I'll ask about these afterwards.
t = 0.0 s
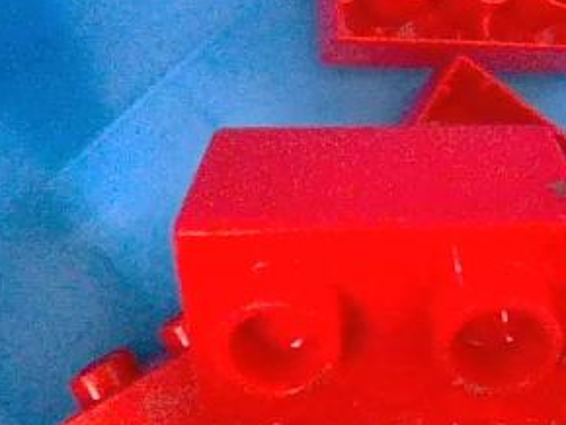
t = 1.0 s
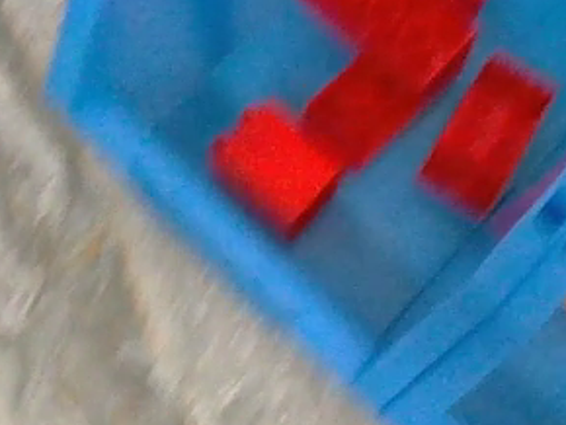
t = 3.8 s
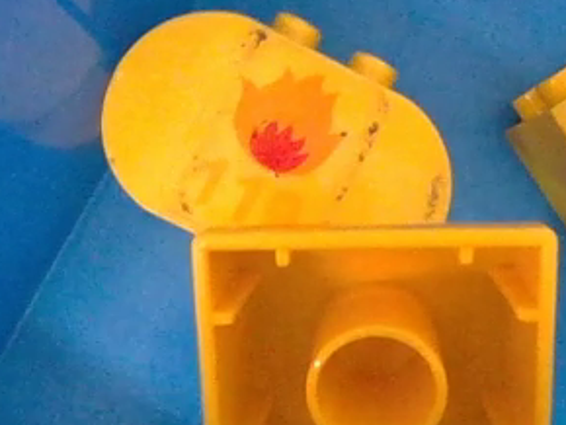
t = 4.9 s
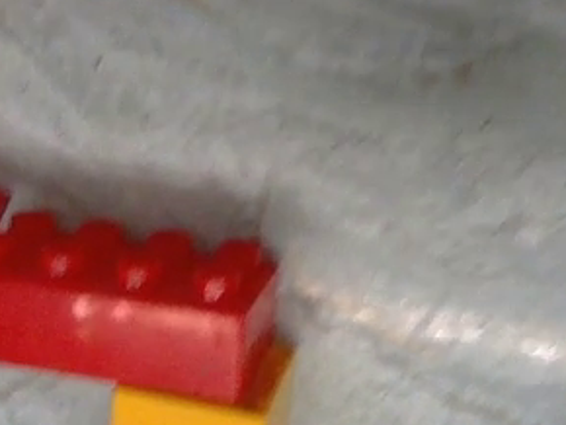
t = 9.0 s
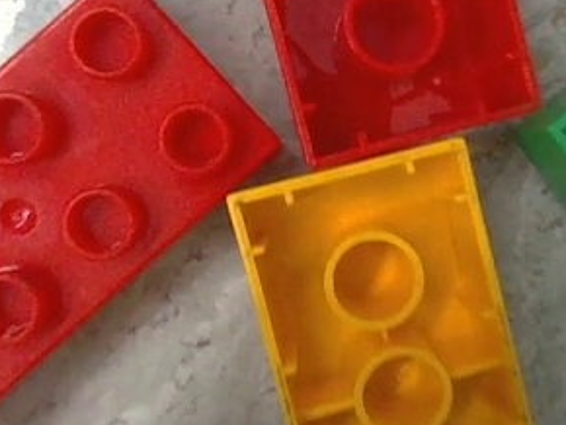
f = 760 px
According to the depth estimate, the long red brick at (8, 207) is 4.1in from the camera.
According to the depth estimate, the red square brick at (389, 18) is 3.9in from the camera.
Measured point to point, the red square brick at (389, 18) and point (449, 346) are 1.8in apart.
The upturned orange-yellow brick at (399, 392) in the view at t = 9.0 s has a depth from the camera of 4.1in.
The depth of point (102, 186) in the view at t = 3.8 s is 6.5in.
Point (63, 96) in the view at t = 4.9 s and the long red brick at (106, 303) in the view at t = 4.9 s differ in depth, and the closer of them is the long red brick at (106, 303) in the view at t = 4.9 s.
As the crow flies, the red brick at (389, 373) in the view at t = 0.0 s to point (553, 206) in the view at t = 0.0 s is 0.7in.
